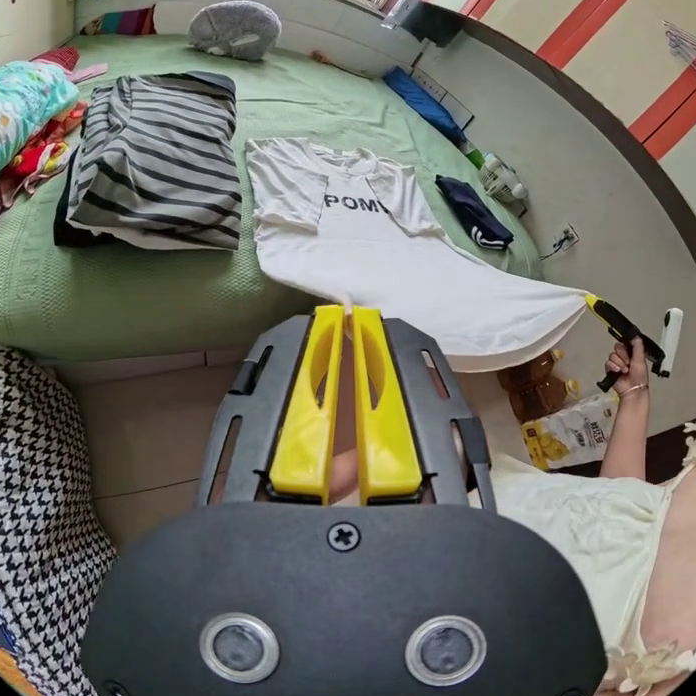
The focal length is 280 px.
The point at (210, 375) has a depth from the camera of 31.2 in.
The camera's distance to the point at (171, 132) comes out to 11.5 in.
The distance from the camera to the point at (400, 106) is 46.0 in.
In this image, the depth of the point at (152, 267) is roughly 14.0 in.
